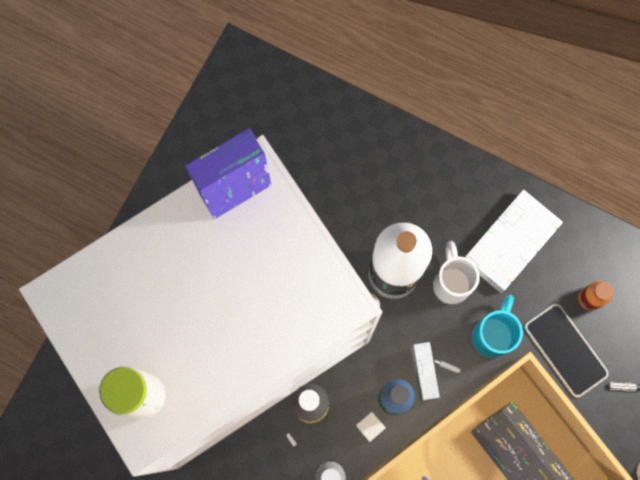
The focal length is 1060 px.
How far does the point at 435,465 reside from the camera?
5.929ft

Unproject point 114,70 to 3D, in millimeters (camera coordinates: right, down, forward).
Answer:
(-547, -451, 2817)

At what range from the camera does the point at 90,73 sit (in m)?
2.81

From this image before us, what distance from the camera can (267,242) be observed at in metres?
1.44

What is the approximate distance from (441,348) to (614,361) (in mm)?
301

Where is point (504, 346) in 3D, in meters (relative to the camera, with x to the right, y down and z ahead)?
(0.321, 0.185, 1.844)

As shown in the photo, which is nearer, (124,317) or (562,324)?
(124,317)

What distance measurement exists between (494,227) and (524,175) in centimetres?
12.7

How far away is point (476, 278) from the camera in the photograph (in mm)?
1774

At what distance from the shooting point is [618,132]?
109.41 inches

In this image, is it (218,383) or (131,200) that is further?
(131,200)

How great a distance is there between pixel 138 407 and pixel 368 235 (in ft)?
2.38

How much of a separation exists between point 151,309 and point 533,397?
0.74 m

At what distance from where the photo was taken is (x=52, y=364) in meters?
1.84

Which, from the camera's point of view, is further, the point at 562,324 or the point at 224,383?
the point at 562,324

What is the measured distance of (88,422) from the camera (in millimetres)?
1826

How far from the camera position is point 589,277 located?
1.87 m

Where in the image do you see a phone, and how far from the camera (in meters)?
(566,350), 1.838 meters
